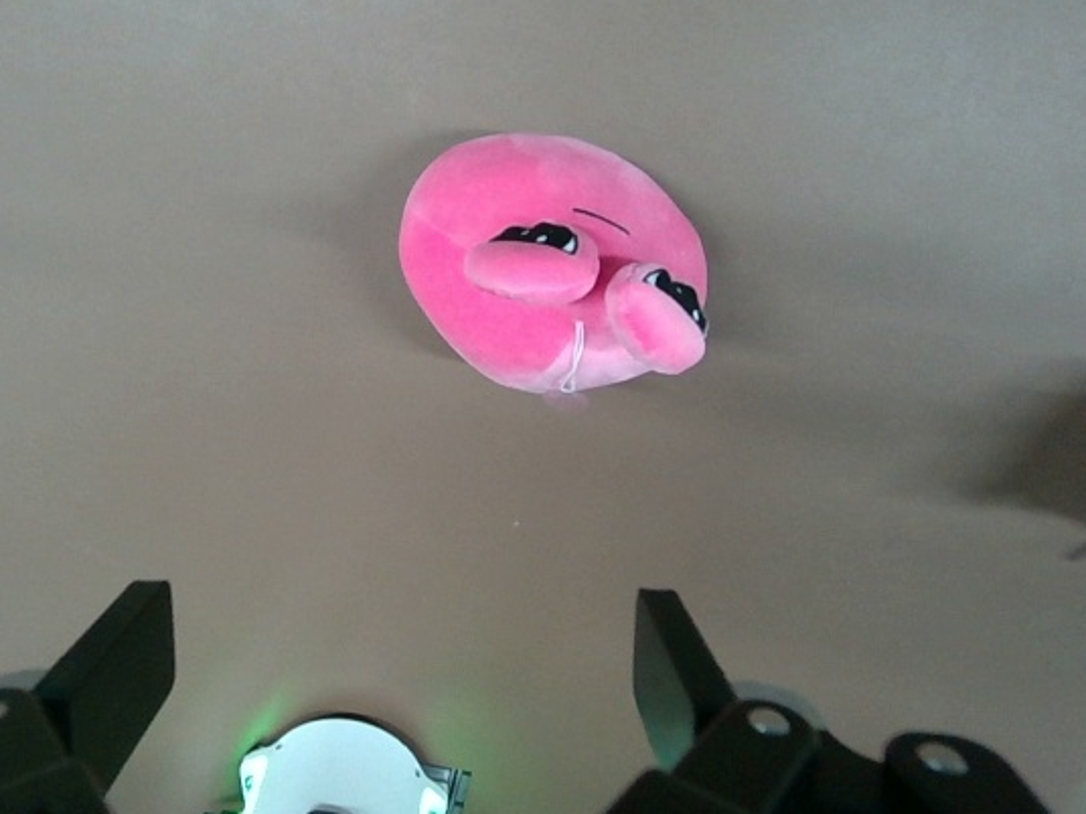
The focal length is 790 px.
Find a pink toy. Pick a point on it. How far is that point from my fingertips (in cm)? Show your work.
Where the fingertips would meet: at (403, 637), depth ≈ 16.4 cm
Pink toy: at (554, 262), depth ≈ 36.4 cm
Forward = object depth − fingertip depth = 36.4 − 16.4 = 20.0 cm
Right of the fingertips ≈ 5.7 cm
Down from the fingertips ≈ -9.9 cm
Distance = √(forward² + right² + down²) = √(20.0² + 5.7² + (-9.9)²) = 23.0 cm
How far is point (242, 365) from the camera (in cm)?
59.0
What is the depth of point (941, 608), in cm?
61.5
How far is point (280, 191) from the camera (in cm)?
54.6
